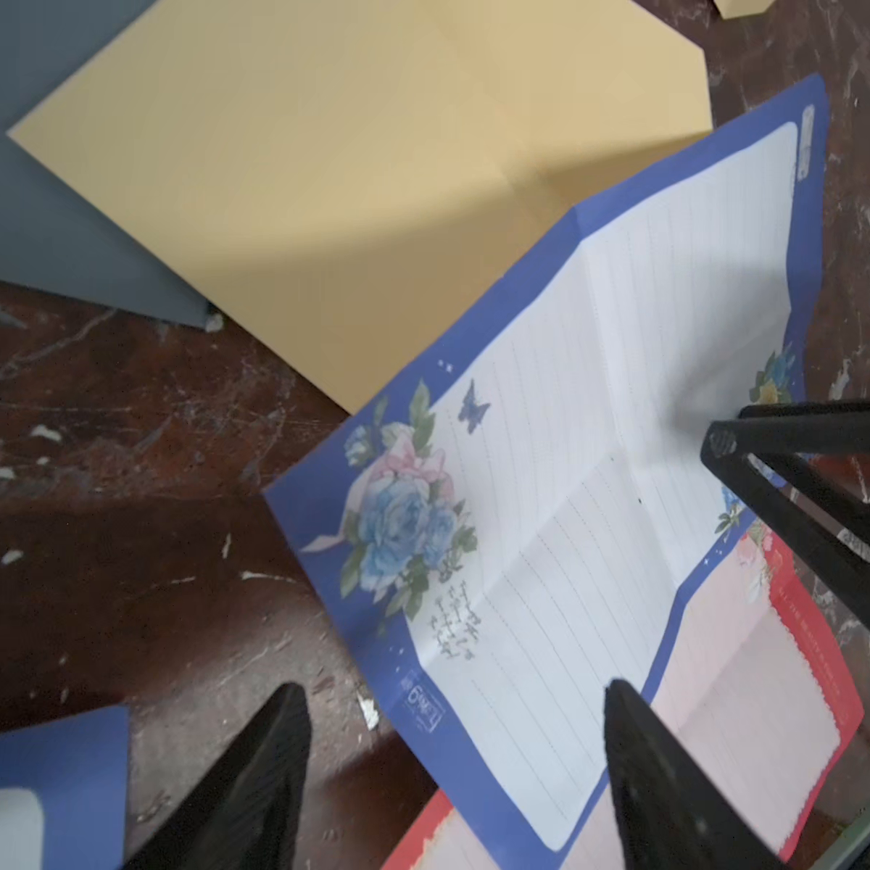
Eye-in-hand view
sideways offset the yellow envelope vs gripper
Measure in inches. left 1.3
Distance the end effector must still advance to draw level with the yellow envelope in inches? 3.8
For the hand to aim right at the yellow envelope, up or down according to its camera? up
